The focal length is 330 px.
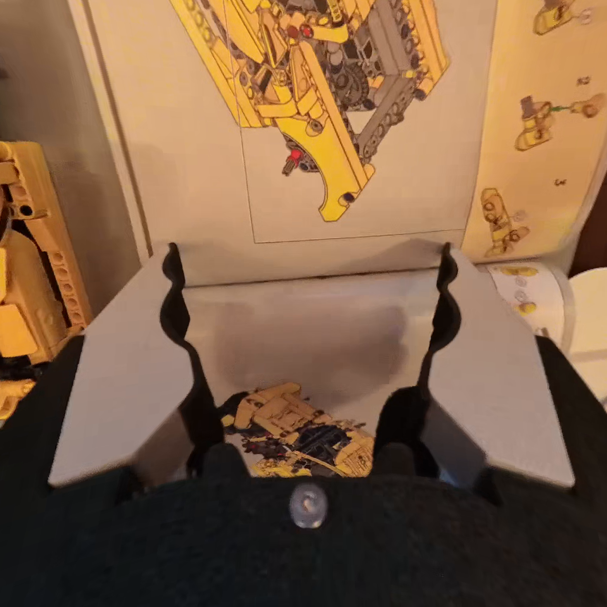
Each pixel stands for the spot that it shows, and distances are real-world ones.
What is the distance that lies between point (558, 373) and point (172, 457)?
0.278 feet

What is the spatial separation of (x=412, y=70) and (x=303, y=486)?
134 millimetres

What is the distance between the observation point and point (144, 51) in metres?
0.11

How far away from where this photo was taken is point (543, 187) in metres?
0.13

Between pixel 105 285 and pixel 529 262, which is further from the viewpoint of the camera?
pixel 105 285

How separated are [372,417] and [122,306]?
0.508 feet

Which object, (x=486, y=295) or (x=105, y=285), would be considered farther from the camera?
(x=105, y=285)

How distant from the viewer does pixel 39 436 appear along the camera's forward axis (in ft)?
0.22

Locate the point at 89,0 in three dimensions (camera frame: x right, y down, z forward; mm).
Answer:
(-73, -105, 108)

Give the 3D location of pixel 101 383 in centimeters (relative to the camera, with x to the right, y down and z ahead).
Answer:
(-4.4, 1.7, 7.6)

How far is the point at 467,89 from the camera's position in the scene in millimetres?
116

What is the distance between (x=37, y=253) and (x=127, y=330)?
10.2 cm

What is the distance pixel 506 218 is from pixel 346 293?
0.251 feet

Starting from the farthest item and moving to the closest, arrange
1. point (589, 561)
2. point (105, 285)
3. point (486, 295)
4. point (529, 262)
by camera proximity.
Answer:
point (105, 285)
point (529, 262)
point (486, 295)
point (589, 561)

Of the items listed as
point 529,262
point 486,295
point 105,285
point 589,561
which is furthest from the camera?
point 105,285

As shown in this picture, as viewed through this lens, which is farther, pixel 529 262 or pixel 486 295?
pixel 529 262

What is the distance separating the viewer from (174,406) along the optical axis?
0.07 metres

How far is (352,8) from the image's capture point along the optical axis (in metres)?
0.11

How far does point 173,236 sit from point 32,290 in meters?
0.06

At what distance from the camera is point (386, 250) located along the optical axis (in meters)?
0.15

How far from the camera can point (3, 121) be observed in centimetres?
14.2

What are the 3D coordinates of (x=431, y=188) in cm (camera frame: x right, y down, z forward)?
(5.3, -4.8, 13.3)

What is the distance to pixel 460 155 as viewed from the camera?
0.13 m
